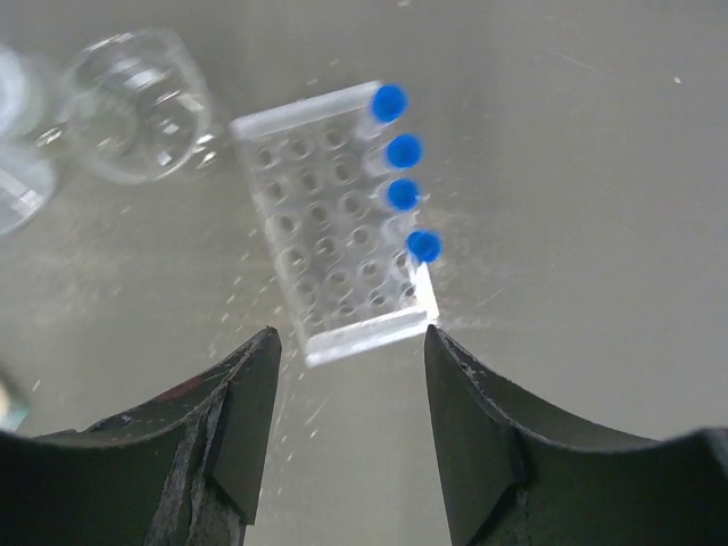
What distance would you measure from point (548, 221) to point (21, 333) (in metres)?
0.33

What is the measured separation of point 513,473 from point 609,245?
0.843 ft

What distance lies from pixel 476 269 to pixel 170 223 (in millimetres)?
185

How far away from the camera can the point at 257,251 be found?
10.39 inches

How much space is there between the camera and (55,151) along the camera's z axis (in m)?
0.24

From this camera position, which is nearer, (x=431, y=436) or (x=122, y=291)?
(x=122, y=291)

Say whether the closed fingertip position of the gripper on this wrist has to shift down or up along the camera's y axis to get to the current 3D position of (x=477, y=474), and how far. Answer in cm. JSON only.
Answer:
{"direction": "down", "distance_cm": 1.8}

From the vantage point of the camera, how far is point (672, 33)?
10.24 inches

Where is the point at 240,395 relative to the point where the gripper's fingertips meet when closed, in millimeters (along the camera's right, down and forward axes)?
(-23, 6, -52)

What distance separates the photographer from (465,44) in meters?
0.25

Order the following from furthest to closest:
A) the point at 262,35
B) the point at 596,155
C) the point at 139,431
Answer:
the point at 596,155, the point at 262,35, the point at 139,431

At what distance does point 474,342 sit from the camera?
28.5 cm

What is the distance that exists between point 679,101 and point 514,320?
0.17m

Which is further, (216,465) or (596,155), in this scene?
(596,155)

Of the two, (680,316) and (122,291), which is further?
(680,316)

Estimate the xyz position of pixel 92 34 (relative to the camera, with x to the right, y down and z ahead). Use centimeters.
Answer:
(-14.6, -13.0, 23.7)

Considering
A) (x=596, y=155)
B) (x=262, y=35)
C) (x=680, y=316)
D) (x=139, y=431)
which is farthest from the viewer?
(x=680, y=316)

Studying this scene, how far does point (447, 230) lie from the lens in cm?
27.1

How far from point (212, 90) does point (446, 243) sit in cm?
16.1

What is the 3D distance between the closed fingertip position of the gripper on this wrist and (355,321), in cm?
12.7

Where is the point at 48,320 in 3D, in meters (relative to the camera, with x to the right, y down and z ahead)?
(-0.187, 0.026, 0.261)

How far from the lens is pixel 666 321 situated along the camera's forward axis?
11.54 inches

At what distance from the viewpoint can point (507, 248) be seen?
27.6 centimetres

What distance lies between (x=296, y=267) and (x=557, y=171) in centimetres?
16.9

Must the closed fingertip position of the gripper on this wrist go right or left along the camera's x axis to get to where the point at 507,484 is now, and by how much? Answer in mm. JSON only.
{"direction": "right", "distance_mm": 26}

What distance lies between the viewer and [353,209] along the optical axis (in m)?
0.26

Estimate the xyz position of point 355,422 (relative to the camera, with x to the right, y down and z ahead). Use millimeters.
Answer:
(-5, 94, 288)
